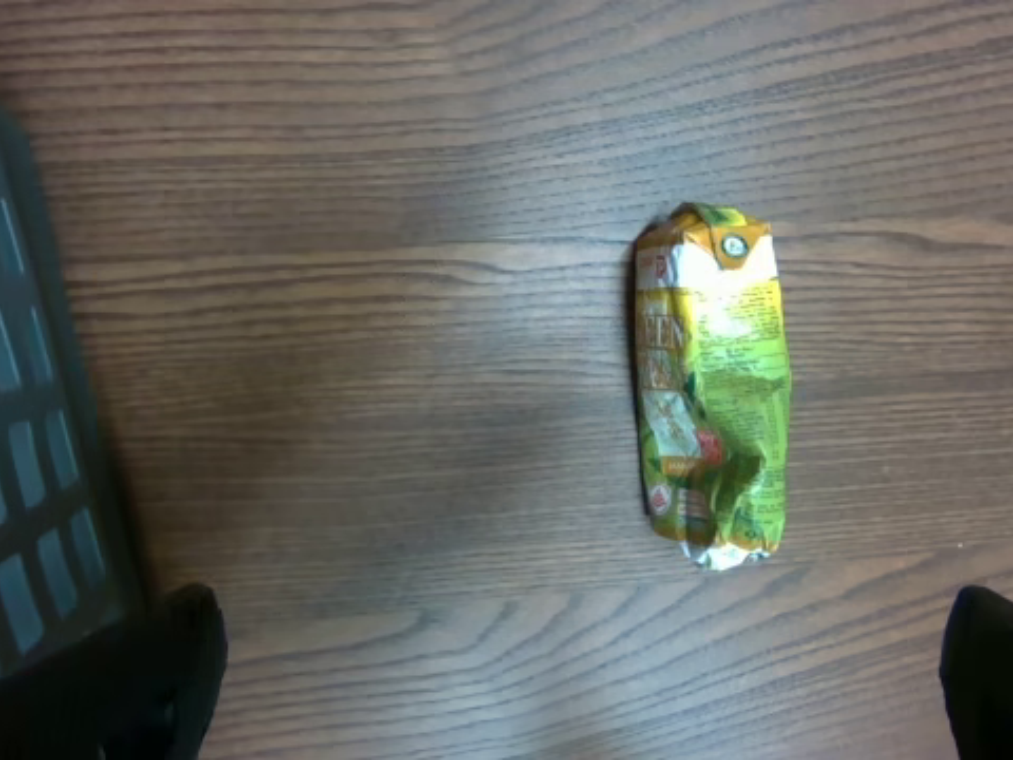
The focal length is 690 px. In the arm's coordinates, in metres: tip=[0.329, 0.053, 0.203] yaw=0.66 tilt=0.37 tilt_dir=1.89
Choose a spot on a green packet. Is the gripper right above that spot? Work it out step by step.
Green packet: pixel (712, 359)
Spot straight below the gripper: (510, 405)
Offset right in the picture ≈ 0.074 m
Offset up in the picture ≈ 0.025 m
Picture right, in the arm's axes = (cos(yaw), sin(yaw)) = (cos(0.66), sin(0.66)) = (0.790, 0.613)
Picture up, in the arm's axes = (-sin(yaw), cos(yaw)) = (-0.613, 0.790)
Move = offset right × picture right + offset up × picture up = 0.074 × (0.790, 0.613) + 0.025 × (-0.613, 0.790) = (0.043, 0.065) m
Goal = tip + move = (0.329, 0.053) + (0.043, 0.065) = (0.372, 0.118) m
Length of the move = √(0.043² + 0.065²) = 0.078 m
Lined up (within 0.02 m)? 0.078 ≥ 0.02, so no
